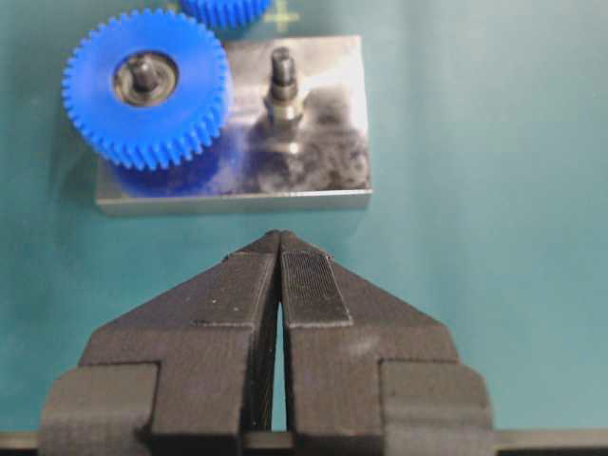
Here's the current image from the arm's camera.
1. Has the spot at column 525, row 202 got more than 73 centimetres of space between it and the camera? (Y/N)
N
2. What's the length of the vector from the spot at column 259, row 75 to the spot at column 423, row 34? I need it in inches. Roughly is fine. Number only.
4
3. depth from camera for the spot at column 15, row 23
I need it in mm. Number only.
375
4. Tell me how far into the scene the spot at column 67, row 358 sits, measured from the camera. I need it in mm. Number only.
305
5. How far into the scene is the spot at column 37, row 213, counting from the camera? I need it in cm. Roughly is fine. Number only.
33
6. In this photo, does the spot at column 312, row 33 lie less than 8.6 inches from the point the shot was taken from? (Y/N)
N
